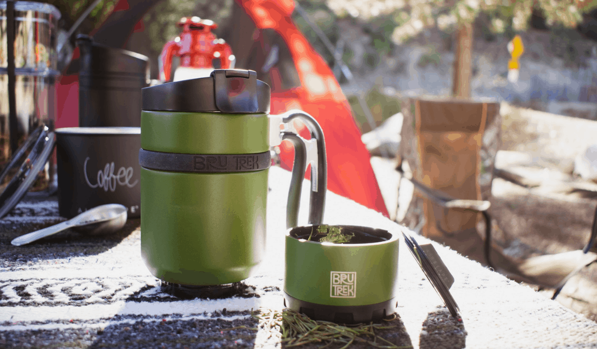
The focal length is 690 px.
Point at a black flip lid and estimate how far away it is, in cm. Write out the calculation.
Pixel: (211, 94)
Edge pixels: (143, 97), (268, 90)
Size in the image = √((268 - 143)² + (97 - 90)²) = 125 px
Physical size ≈ 10.0 cm
Depth = focal length × physical size / size in the image = 690 × 10.0 / 125 = 55.2 cm
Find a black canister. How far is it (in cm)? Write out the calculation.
Pixel: (98, 169)
Edge pixels: (57, 205), (140, 130)
Size in the image = √((140 - 57)² + (205 - 130)²) = 112 px
Physical size ≈ 12.4 cm
Depth = focal length × physical size / size in the image = 690 × 12.4 / 112 = 76.4 cm
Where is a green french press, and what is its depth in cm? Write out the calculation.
Pixel: (216, 179)
Edge pixels: (189, 292), (241, 69)
Size in the image = √((241 - 189)² + (292 - 69)²) = 229 px
Physical size ≈ 18.4 cm
Depth = focal length × physical size / size in the image = 690 × 18.4 / 229 = 55.4 cm
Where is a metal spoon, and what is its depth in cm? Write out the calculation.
Pixel: (83, 223)
Edge pixels: (11, 242), (125, 213)
Size in the image = √((125 - 11)² + (242 - 213)²) = 118 px
Physical size ≈ 12.5 cm
Depth = focal length × physical size / size in the image = 690 × 12.5 / 118 = 73.1 cm
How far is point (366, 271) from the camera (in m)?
0.53
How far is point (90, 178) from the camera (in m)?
0.76
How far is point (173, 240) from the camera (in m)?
0.56
